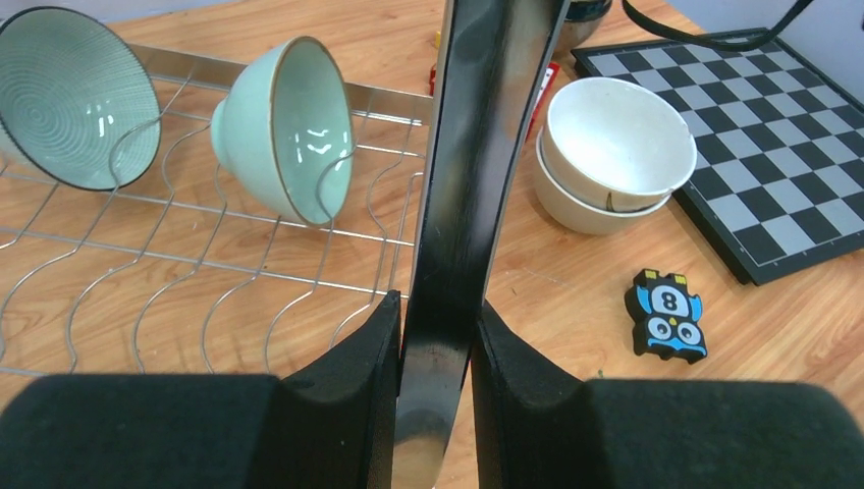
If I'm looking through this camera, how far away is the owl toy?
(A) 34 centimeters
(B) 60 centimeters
A
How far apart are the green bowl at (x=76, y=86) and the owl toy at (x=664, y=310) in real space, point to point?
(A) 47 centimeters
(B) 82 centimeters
A
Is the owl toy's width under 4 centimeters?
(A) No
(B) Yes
A
